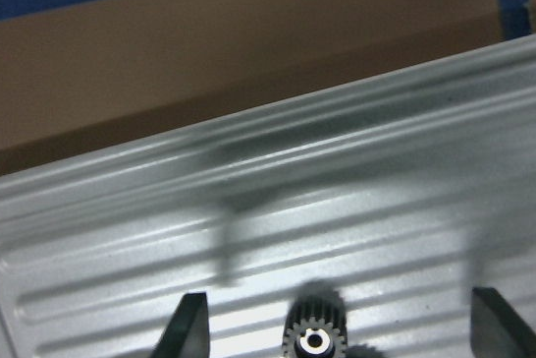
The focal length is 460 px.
> From this vantage point, how far off is the gear near (315, 335)?
6 inches
